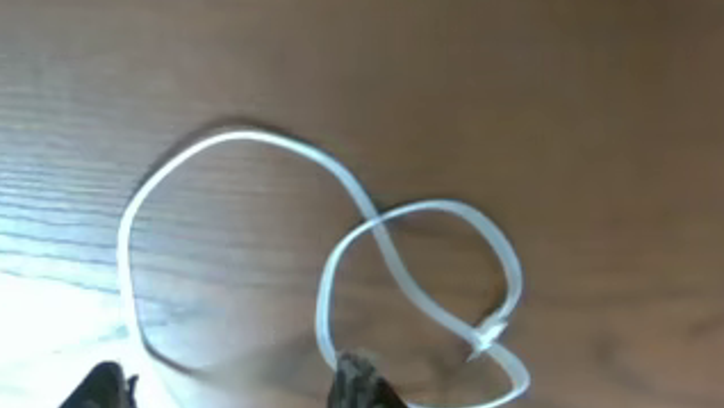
Which is closest to the camera between point column 212, row 69 and point column 606, row 390? Reply in plain English.
Measured from the camera, the closer of point column 212, row 69 and point column 606, row 390 is point column 212, row 69.
Tell me how far into the scene point column 718, row 96 sits, measured from the camera. Use centimetres. Reply in plain English.
From where the picture was taken, point column 718, row 96 is about 40.3 centimetres away.
Looking at this photo, what's the depth of point column 67, row 233 in centimetres? Reply in plain English.
Relative to the camera, point column 67, row 233 sits at a depth of 33.4 centimetres.
Does point column 105, row 210 lie beyond 60 centimetres of the camera? Answer yes or no.
no
